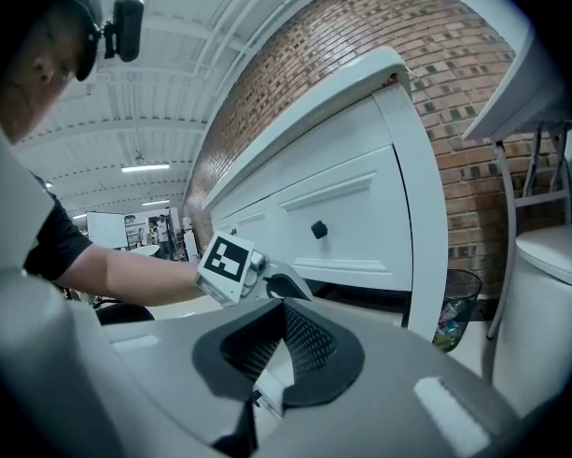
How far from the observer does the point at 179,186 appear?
3739mm

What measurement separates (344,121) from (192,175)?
3976 millimetres

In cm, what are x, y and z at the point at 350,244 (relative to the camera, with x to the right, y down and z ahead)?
(11.2, 2.7, 23.4)

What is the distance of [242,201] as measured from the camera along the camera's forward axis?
48.6 cm

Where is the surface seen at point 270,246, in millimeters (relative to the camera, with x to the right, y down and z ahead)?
(-46, 50, 406)

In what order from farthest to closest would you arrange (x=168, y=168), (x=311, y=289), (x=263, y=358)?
(x=168, y=168), (x=311, y=289), (x=263, y=358)

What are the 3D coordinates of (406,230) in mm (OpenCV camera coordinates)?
(169, 2, 164)

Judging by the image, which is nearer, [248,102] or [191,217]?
[248,102]

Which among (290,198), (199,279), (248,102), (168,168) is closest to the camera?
(199,279)

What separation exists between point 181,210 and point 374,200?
16.464 ft

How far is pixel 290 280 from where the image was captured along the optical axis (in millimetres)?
241

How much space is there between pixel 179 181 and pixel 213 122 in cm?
297.3

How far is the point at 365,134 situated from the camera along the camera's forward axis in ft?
0.583

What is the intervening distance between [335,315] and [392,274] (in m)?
0.168

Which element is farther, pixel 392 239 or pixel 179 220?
pixel 179 220

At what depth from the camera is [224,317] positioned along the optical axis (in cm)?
7.4

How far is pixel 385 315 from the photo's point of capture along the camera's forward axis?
227mm

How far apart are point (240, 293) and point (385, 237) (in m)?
0.224

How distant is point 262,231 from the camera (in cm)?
41.9

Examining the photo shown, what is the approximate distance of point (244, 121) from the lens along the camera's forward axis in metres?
1.152

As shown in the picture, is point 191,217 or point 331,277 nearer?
point 331,277

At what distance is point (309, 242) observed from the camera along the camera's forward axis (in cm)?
30.0

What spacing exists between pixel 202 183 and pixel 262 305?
3039 mm
